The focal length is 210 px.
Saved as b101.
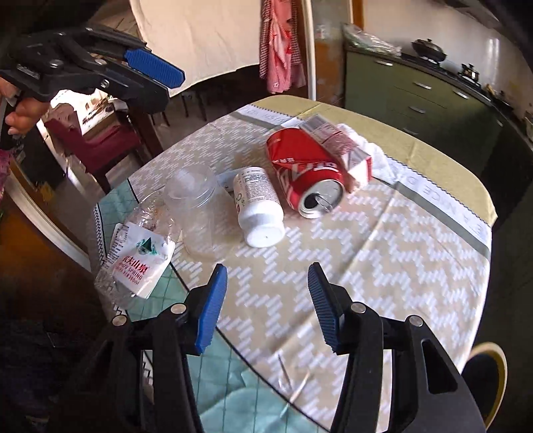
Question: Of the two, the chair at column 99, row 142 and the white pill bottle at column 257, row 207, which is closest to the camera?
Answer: The white pill bottle.

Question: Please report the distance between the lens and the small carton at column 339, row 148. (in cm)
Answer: 22.2 centimetres.

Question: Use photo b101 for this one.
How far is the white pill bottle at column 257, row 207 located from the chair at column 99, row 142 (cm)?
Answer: 192.8 centimetres.

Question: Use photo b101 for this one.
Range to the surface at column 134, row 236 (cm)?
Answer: 19.5 centimetres.

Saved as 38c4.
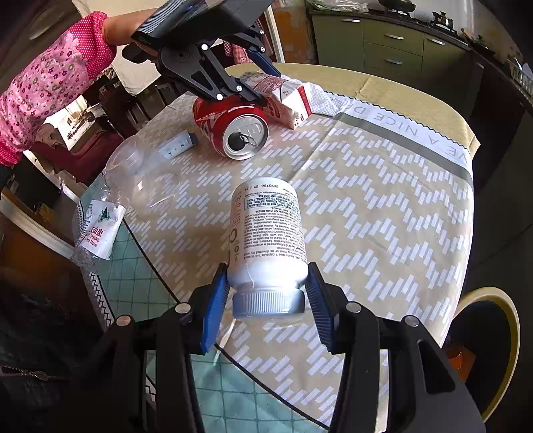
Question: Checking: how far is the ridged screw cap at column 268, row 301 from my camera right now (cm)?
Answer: 9.0 centimetres.

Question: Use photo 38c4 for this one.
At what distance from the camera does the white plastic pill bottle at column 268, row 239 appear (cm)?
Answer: 10.2 centimetres.

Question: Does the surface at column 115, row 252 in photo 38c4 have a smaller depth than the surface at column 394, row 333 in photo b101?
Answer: No.

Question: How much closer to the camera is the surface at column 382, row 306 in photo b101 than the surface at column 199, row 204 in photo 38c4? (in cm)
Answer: 5.5 centimetres.

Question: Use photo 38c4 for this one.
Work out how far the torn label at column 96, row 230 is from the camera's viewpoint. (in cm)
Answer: 18.0 centimetres.

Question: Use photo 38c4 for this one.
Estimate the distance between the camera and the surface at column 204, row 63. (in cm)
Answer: 15.8 centimetres.

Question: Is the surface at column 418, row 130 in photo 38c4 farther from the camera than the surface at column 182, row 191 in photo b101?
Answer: Yes.

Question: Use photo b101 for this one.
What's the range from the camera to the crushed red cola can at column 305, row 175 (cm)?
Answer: 19.3 centimetres.

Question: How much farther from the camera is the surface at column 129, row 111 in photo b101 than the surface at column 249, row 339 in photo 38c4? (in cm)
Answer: 94.7 centimetres.

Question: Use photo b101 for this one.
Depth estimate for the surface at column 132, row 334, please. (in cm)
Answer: 6.1 centimetres.

